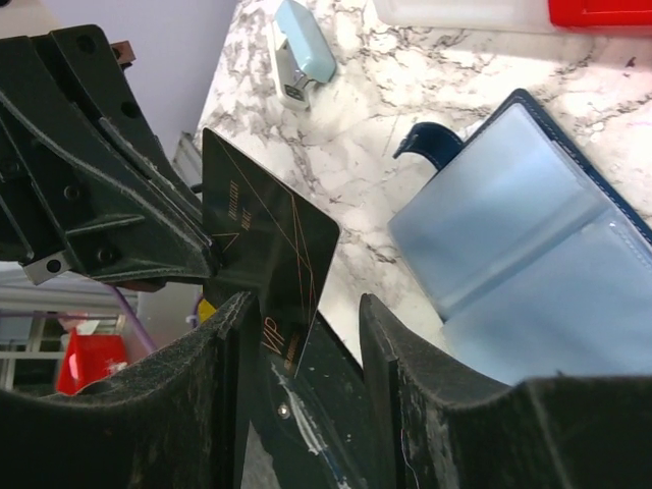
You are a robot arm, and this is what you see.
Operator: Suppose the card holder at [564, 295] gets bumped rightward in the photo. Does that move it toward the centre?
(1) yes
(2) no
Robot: 2
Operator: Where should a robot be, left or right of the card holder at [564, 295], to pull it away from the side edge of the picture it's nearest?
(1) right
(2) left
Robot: 2
